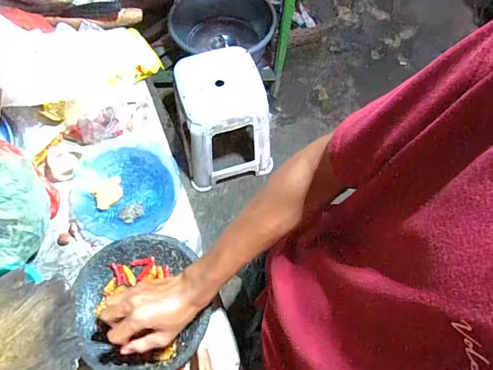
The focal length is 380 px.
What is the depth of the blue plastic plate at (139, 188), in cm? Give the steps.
Edges: (70, 193), (178, 192)
Actual size ≈ 19.4 cm
Apparent size = √((178 − 70)² + (193 − 192)²) = 108 px
Distance from the camera = focal length × actual size ÷ apparent size = 380 × 19.4 ÷ 108 = 68.3 cm
